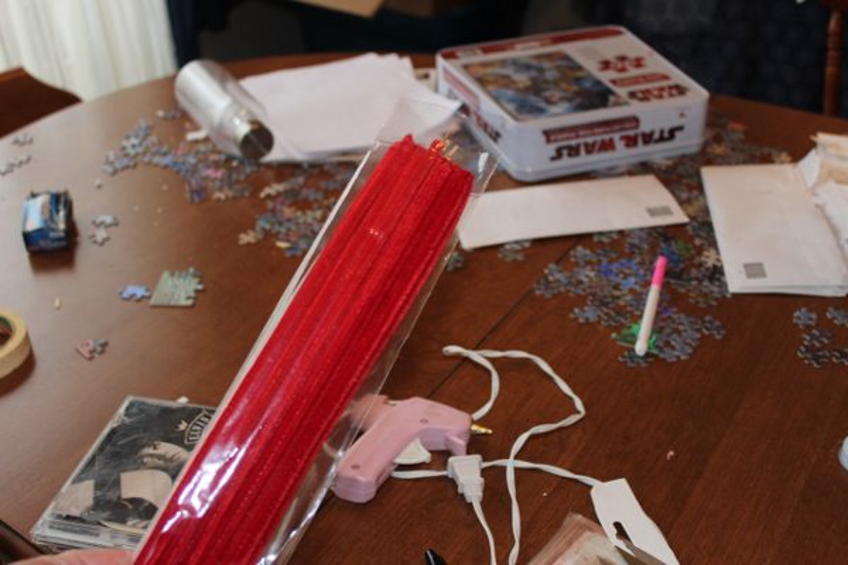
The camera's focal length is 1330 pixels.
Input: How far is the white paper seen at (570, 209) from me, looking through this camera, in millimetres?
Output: 1292 millimetres.
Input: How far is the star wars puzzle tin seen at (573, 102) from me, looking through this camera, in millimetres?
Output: 1351 millimetres.
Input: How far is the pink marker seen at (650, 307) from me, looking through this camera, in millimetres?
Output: 1160 millimetres.
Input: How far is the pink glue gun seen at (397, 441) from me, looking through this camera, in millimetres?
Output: 1035 millimetres.
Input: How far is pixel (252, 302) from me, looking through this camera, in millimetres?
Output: 1184 millimetres.
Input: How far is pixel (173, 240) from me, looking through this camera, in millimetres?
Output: 1258 millimetres.
